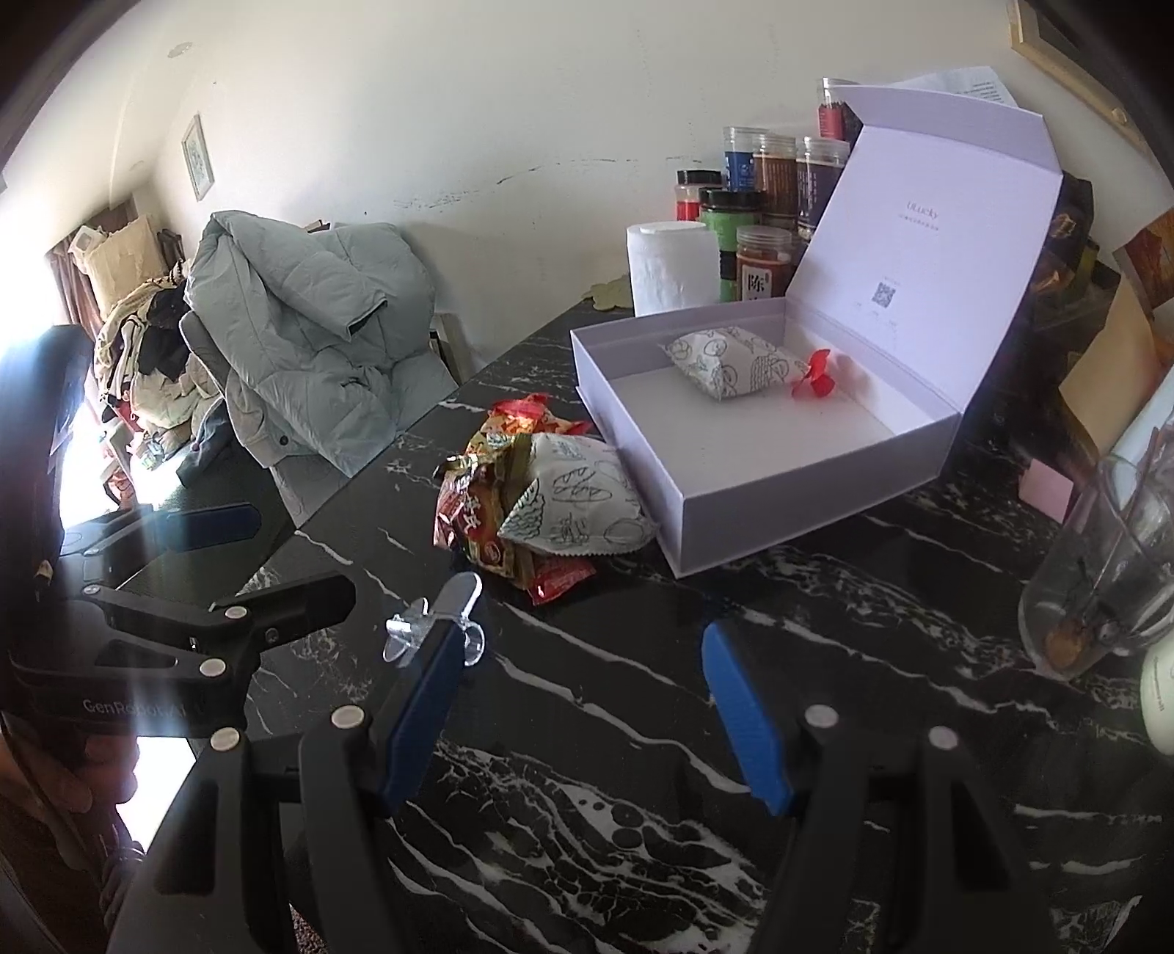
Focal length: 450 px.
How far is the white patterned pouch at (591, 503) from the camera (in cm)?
24.0
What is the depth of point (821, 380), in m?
0.328
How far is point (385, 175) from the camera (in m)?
0.714
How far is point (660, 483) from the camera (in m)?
0.232
